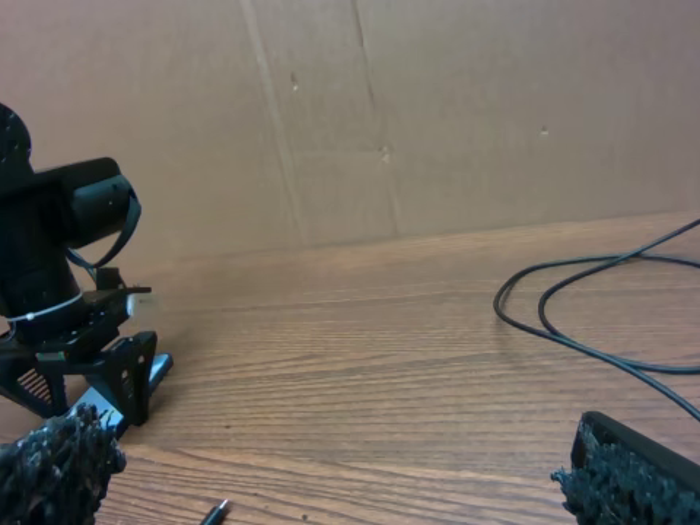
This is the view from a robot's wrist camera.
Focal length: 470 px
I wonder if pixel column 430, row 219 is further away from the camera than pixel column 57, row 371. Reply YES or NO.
YES.
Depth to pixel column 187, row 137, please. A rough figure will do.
0.68 metres.
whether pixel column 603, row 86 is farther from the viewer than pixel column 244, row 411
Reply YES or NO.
YES.
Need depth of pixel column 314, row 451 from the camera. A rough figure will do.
0.34 metres.
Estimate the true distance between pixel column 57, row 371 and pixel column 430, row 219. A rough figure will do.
0.45 metres.
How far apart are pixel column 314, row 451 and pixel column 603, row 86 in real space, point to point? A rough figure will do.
0.47 metres.
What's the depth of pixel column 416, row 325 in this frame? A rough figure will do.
0.45 metres.
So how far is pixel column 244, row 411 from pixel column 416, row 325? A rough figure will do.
0.18 metres.
